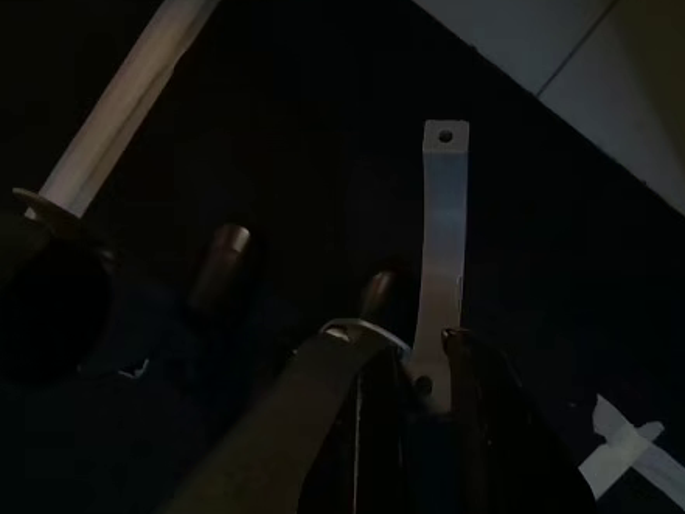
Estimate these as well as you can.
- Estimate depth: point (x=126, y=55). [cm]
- 69.4 centimetres or so.
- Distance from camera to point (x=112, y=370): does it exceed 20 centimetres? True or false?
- true
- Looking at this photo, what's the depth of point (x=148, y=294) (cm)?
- Maybe 40.0 centimetres.
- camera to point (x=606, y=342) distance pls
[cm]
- It's roughly 60.0 centimetres from the lens.
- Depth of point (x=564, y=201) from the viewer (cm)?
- Looks like 61.5 centimetres.
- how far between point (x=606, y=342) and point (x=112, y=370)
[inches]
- Somewhere around 17.9 inches.
